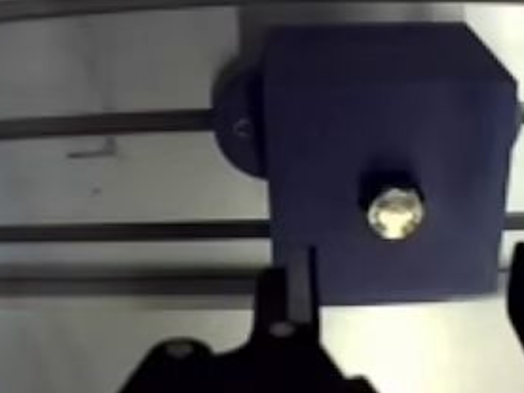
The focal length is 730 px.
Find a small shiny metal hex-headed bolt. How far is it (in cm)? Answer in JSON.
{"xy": [397, 211], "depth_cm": 21.2}
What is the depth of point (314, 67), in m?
0.22
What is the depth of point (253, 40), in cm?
26.8
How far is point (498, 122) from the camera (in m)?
0.21
